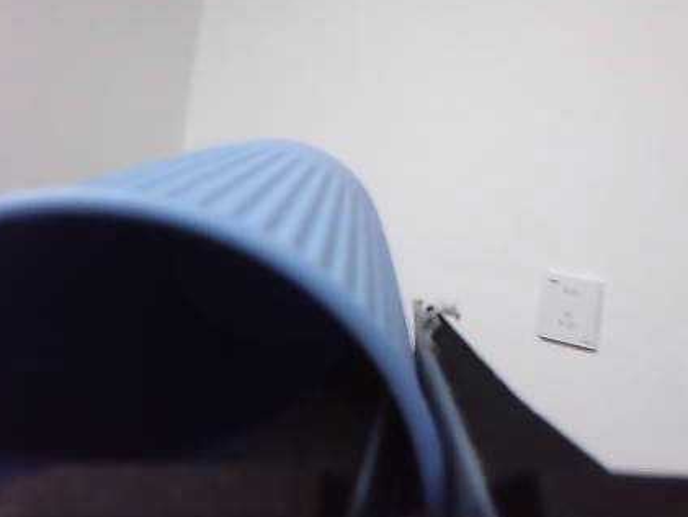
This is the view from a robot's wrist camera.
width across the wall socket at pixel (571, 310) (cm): 8.6
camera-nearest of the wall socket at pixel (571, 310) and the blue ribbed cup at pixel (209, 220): blue ribbed cup
